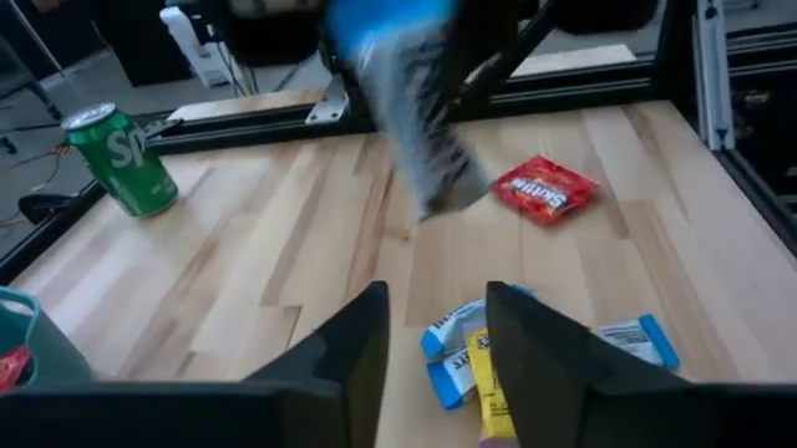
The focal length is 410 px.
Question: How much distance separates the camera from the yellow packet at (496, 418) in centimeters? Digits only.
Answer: 22.0

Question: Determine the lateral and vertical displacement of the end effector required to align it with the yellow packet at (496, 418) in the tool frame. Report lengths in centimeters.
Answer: 4.1 right, then 11.8 down

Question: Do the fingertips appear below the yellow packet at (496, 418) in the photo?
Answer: no

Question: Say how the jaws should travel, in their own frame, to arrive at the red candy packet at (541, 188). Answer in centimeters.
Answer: 11.6 right, then 3.7 down, then 26.4 forward

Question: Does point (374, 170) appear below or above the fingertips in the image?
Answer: above

